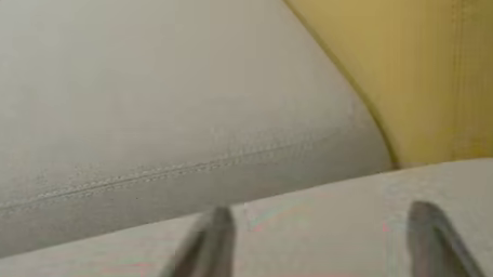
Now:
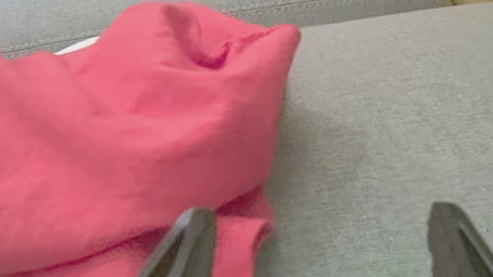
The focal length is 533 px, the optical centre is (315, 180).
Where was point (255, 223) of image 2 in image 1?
out of view
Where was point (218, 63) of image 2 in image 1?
out of view
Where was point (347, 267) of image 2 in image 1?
out of view
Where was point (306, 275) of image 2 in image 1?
out of view
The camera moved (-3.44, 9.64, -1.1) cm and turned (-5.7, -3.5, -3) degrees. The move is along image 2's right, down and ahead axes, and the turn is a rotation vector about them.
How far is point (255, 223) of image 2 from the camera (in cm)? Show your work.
Match in image 1: out of view, so can't triangulate
Depth ≈ 17.1 cm
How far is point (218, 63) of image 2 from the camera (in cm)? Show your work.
Match in image 1: out of view, so can't triangulate
Depth ≈ 22.2 cm
